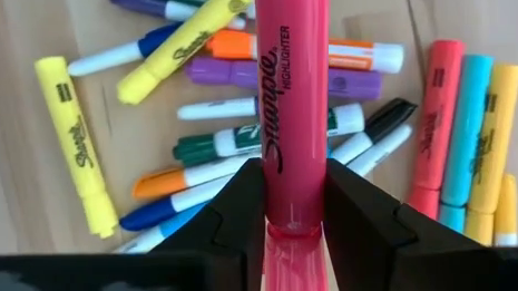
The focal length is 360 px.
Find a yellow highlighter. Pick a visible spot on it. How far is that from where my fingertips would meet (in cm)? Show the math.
Where the fingertips would meet: pixel (299, 176), depth ≈ 10.9 cm
Yellow highlighter: pixel (502, 94), depth ≈ 21.9 cm
Forward = object depth − fingertip depth = 21.9 − 10.9 = 11.0 cm
Right of the fingertips ≈ 13.5 cm
Down from the fingertips ≈ -3.1 cm
Total distance = √(forward² + right² + down²) = √(11.0² + 13.5² + (-3.1)²) = 17.7 cm
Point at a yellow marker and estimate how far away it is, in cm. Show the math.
Location: (51, 69)
Opposite edges: (47, 56), (107, 236)
Size in pixels = √((107 − 47)² + (236 − 56)²) = 190 px
Physical size ≈ 12.0 cm
Depth = focal length × physical size ÷ size in pixels = 360 × 12.0 ÷ 190 = 22.7 cm
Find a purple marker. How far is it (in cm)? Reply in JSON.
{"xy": [351, 84], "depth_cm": 22.2}
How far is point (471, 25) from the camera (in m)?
0.234
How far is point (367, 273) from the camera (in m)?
0.070
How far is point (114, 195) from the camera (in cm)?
24.5
